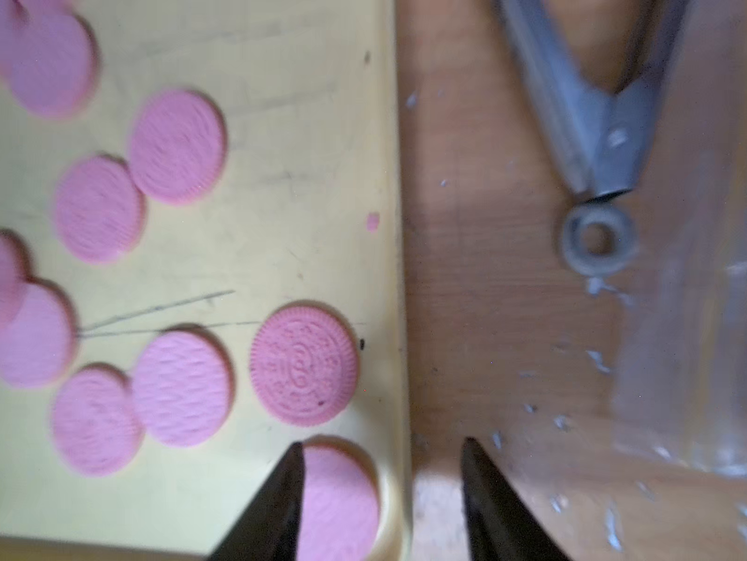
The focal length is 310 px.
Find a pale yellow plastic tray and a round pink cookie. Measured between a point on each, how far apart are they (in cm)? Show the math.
Pale yellow plastic tray: at (294, 65), depth: about 12.3 cm
Round pink cookie: at (303, 361), depth: about 11.9 cm
Offset across the image: about 10.7 cm
Depth offset = 12.3 - 11.9 = 0.4 cm
Straight-line distance = sqrt(offset across the image^2 + depth offset^2) = sqrt(10.7^2 + 0.4^2) = 10.7 cm
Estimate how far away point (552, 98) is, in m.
0.10
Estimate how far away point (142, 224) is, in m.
0.13
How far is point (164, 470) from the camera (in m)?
0.13
